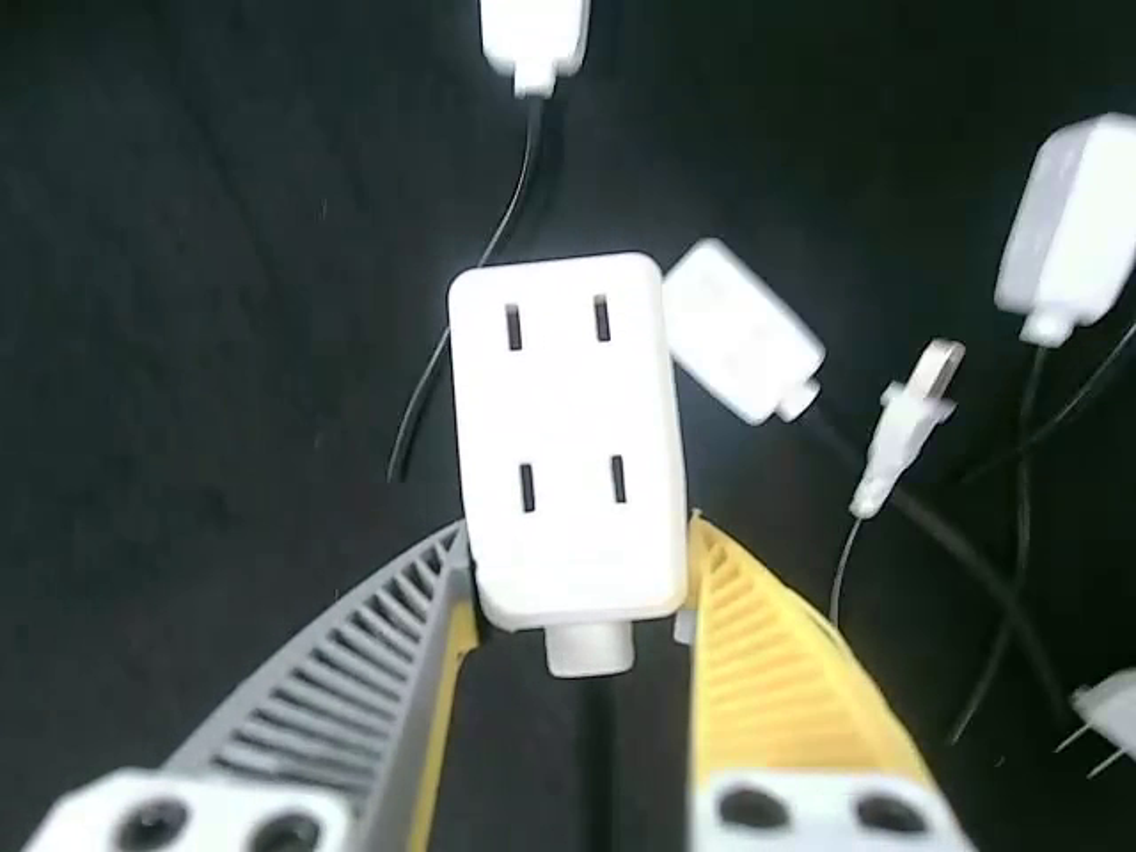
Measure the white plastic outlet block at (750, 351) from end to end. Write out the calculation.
Actual size: about 5.7 cm
Edge pixels: (670, 272), (806, 407)
Size in pixels = sqrt((806 - 670)^2 + (407 - 272)^2) = 192 px
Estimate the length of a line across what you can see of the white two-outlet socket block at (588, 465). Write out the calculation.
Actual size: about 3.2 cm
Edge pixels: (462, 478), (681, 457)
Size in pixels = sqrt((681 - 462)^2 + (478 - 457)^2) = 220 px
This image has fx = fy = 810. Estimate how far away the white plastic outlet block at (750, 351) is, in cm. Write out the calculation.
Distance = focal length * actual size / size in pixels = 810 * 5.7 / 192 = 24.0 cm
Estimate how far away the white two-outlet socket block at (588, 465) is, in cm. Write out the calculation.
Distance = focal length * actual size / size in pixels = 810 * 3.2 / 220 = 11.8 cm
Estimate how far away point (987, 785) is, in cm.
26.0
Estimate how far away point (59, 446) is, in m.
0.28
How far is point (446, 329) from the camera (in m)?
0.26
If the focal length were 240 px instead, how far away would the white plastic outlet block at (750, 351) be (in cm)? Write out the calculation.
Distance = focal length * actual size / size in pixels = 240 * 5.7 / 192 = 7.1 cm
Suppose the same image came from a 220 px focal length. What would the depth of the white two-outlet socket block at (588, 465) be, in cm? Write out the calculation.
Distance = focal length * actual size / size in pixels = 220 * 3.2 / 220 = 3.2 cm
